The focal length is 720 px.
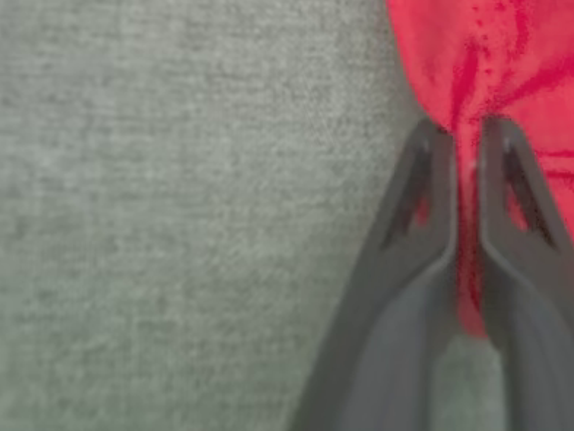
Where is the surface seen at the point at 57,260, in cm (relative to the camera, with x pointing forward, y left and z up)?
(10.8, 2.9, -0.5)

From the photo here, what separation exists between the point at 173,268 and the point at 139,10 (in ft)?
0.125

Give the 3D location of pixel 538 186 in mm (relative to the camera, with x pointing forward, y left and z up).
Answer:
(84, -30, 3)

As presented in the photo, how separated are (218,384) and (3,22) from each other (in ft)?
0.197

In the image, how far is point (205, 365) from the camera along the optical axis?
0.346 ft

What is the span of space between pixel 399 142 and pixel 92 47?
0.046 metres

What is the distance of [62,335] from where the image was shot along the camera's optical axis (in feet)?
0.351

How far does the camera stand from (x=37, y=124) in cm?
11.0

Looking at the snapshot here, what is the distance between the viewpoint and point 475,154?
0.097 metres

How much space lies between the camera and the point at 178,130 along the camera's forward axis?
0.109m

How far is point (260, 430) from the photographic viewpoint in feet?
0.342

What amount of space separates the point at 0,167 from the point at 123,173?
0.052ft

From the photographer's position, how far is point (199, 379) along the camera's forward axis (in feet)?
0.346

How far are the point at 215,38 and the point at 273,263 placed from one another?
1.35 inches

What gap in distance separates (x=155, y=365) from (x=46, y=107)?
1.53 inches

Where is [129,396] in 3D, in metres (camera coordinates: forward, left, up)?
(0.106, 0.019, -0.023)

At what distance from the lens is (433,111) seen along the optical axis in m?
0.103

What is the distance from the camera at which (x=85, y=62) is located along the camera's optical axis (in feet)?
0.365
